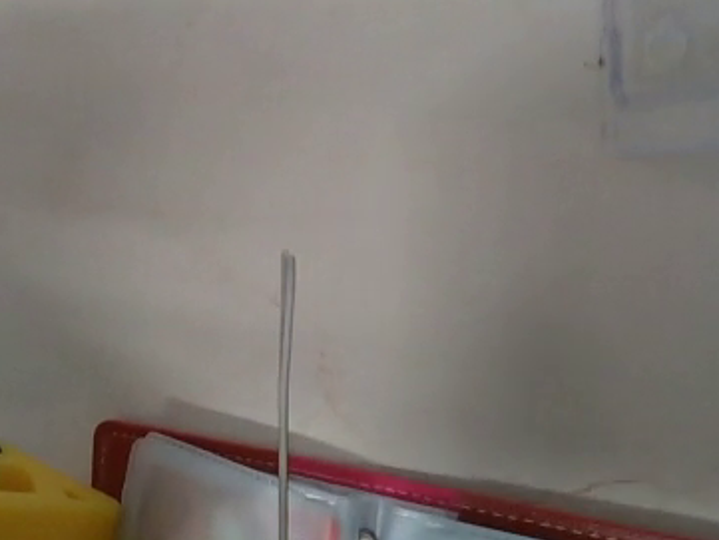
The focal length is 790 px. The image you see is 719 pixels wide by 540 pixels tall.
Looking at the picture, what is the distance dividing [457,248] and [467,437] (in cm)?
4.0

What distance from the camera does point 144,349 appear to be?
7.96 inches

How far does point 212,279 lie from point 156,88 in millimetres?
56

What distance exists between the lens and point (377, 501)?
0.557 ft

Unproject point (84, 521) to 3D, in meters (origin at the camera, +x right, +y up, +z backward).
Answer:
(-0.067, -0.062, -0.183)

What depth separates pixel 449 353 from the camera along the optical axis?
167mm

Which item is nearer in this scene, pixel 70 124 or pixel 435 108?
pixel 435 108

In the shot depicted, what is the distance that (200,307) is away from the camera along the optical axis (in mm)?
196

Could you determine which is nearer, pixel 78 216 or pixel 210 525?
pixel 210 525

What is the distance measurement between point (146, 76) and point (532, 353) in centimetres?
12.6

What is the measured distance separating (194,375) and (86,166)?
7.0 centimetres

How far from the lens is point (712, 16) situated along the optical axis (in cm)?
15.2

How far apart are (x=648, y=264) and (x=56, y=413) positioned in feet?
0.518

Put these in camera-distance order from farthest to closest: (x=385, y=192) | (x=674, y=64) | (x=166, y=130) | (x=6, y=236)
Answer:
(x=6, y=236), (x=166, y=130), (x=385, y=192), (x=674, y=64)

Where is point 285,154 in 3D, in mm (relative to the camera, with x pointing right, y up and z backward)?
(-18, 28, -189)

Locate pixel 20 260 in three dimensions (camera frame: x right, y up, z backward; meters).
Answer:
(-0.101, 0.003, -0.225)

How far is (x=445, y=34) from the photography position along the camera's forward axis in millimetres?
175

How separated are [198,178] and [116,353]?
0.052 meters

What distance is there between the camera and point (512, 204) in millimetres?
165

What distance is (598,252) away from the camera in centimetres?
15.7

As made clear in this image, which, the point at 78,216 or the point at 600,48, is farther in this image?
the point at 78,216

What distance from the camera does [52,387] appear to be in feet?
0.706

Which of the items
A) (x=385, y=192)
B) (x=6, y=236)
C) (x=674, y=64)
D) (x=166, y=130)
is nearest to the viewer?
(x=674, y=64)
